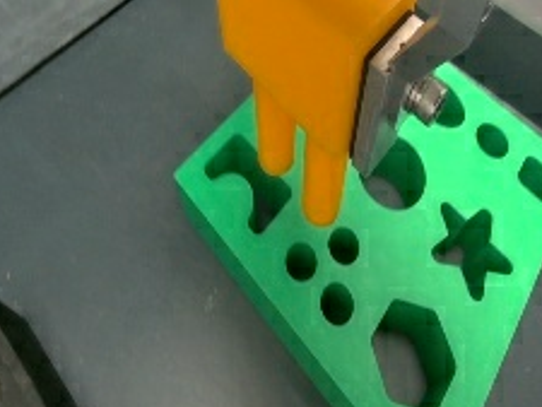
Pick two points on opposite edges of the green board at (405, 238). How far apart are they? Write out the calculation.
Actual span ≈ 24.4 cm
Edges: (280, 334), (539, 137)
Span in pixels = √((539 - 280)² + (334 - 137)²) = 325 px
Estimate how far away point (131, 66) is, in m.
0.393
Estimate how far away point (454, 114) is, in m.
0.335
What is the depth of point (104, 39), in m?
0.408
